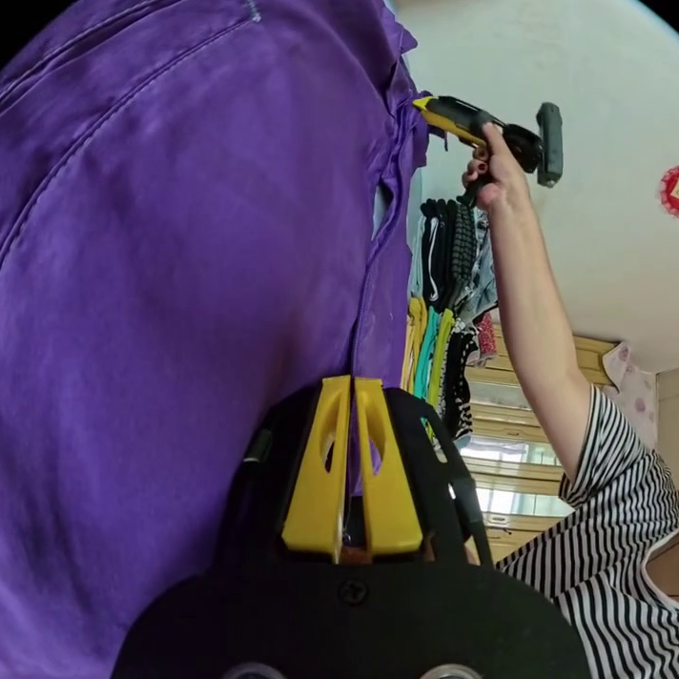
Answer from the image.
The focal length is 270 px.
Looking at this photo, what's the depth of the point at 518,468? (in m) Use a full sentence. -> Measured from the camera, the point at 518,468 is 1.76 metres away.
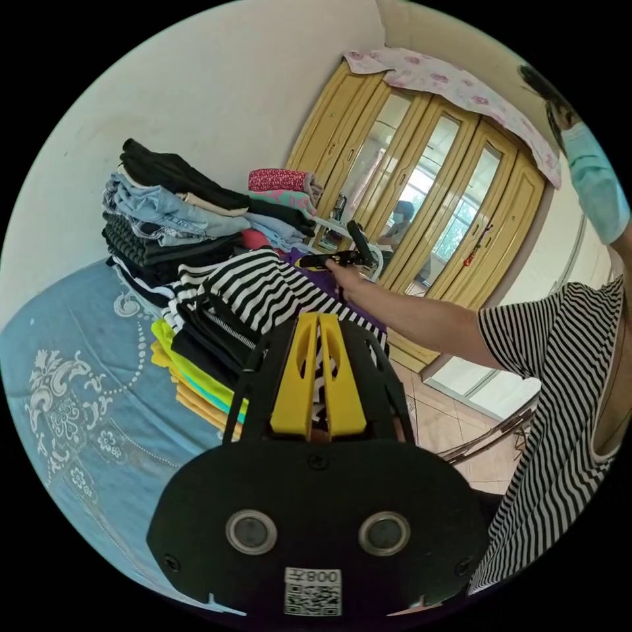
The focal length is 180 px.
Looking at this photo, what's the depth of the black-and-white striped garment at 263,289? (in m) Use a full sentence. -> Measured from the camera, the black-and-white striped garment at 263,289 is 0.43 metres away.
